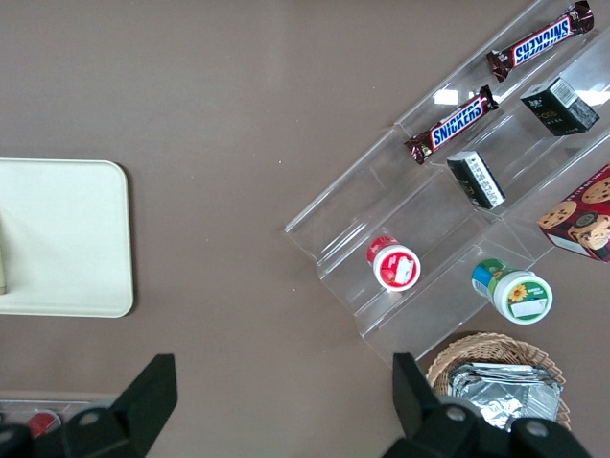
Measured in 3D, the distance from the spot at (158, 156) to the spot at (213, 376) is 38 cm.
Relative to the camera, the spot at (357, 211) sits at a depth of 60 cm.
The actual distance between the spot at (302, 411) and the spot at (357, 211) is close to 36 cm.
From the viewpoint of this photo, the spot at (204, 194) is 61 cm away.
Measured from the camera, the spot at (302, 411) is 67 cm away.
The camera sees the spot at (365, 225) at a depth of 60 cm.
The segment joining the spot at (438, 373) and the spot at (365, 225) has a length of 27 cm.
